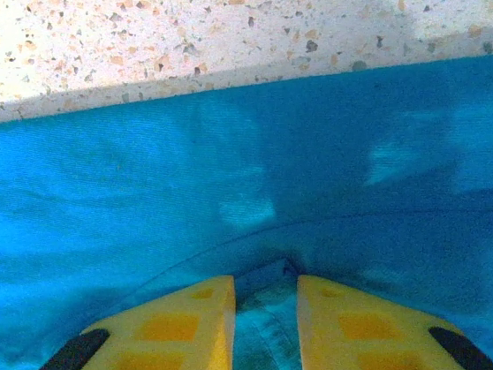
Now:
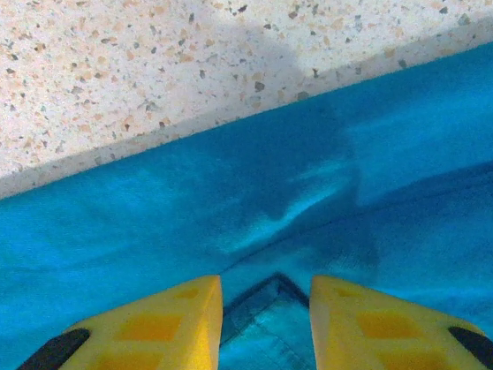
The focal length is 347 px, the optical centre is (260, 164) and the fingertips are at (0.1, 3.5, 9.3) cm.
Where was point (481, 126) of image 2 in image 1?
out of view
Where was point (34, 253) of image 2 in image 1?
[46, 180]
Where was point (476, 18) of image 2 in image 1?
out of view
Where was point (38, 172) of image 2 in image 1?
[64, 98]
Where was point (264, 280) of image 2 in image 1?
[271, 257]
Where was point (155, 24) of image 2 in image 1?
out of view
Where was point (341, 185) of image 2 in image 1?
[380, 176]
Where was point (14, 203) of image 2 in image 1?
[34, 125]
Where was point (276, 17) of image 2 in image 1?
out of view
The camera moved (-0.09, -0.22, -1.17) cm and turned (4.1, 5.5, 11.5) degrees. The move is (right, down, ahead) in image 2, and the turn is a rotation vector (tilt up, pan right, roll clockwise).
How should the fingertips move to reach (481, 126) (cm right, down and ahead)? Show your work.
Same point in image 1: out of view, so can't triangulate
Depth ≈ 9.7 cm
Right of the camera = (x - centre x) * depth / focal length = (481 - 260) * 9.7 / 347 = 6.2 cm
Down from the camera = (y - centre y) * depth / focal length = (126 - 164) * 9.7 / 347 = -1.1 cm
From the fingertips = (right, down, depth) - fingertips = (6.2, -1.1, 9.7) - (0.1, 3.5, 9.3) = (6.1, -4.6, 0.4) cm
Between the fingers? no
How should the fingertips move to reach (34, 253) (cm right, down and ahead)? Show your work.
Same point in image 1: (46, 180)
Lens distortion: small
Corrected for the turn = (46, 180) rotated by (-4.1, -5.5, -11.5) degrees = (5, 256)
Shift in x = 5 - 34 = -29 px
Pixels from centre = 5 - 260 = -255 px
Depth = (focal length * move right - pixels from centre * move ahead) / shift = (347 * (-0.09) - (-255) * (-1.17)) / (-29) = (-31.23 - 298.35) / (-29) = -329.58 / (-29) = 11.4 cm
Right of the camera ≈ -7.6 cm
Down from the camera ≈ 3.0 cm
From the fingertips = (right, down, depth) - fingertips = (-7.6, 3.0, 11.4) - (0.1, 3.5, 9.3) = (-7.7, -0.5, 2.1) cm
Between the fingers? no
